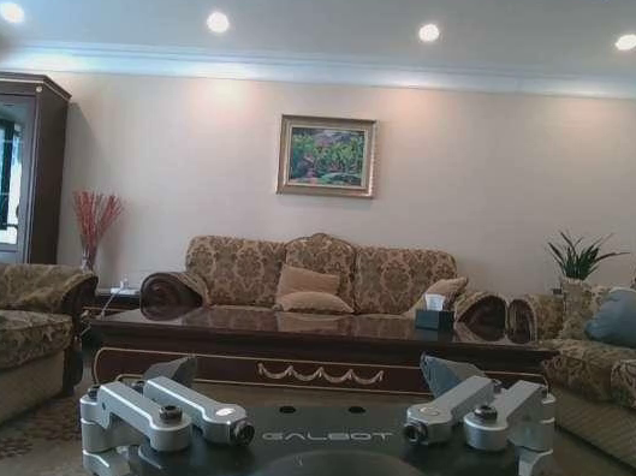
### How far away from the viewer does point (27, 3) sit? Tell me briefly.
About 3.33m from the camera.

### How far away from the viewer does point (120, 108) sit? Tell me briefly.
About 3.92m from the camera.

### How far away from the viewer does point (438, 260) sit? Tell me briefly.
About 3.64m from the camera.

### How far away from the viewer does point (112, 370) sit? Tell me briefly.
About 1.68m from the camera.

### How far away from the viewer does point (202, 224) sit? Tell me briefly.
About 3.89m from the camera.

